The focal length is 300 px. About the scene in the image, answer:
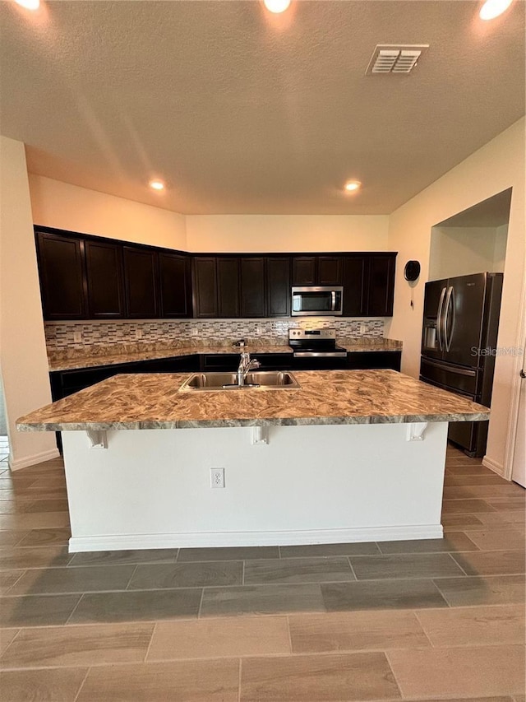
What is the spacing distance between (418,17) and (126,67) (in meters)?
1.62

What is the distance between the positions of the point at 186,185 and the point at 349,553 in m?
3.80

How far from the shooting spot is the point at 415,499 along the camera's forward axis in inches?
72.1

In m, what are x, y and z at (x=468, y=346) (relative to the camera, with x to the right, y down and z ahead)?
(1.95, -0.05, 2.85)

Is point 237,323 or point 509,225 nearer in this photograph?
point 509,225

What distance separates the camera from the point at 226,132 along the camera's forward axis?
2.43m

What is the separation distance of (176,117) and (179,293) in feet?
7.65

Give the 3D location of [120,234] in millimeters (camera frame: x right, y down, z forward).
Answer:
(-1870, -1519, 3922)

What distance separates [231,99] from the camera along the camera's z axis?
2066mm

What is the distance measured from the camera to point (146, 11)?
147 centimetres

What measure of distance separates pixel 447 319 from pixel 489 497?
1666 mm

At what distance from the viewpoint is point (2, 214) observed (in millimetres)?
2549

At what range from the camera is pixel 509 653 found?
1219 millimetres

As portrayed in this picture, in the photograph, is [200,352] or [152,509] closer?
[152,509]

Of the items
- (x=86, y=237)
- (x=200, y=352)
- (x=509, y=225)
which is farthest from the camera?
(x=200, y=352)

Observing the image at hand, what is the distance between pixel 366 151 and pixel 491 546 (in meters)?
3.16

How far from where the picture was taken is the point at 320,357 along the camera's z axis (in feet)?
13.9

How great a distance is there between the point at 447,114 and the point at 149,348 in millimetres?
4094

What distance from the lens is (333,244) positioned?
467 cm

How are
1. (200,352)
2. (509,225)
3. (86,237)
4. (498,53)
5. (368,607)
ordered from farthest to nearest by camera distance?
(200,352) > (86,237) > (509,225) > (498,53) > (368,607)

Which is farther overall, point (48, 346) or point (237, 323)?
point (237, 323)

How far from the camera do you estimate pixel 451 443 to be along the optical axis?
317cm

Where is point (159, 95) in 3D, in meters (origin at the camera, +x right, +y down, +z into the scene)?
(-0.69, -1.71, 2.01)
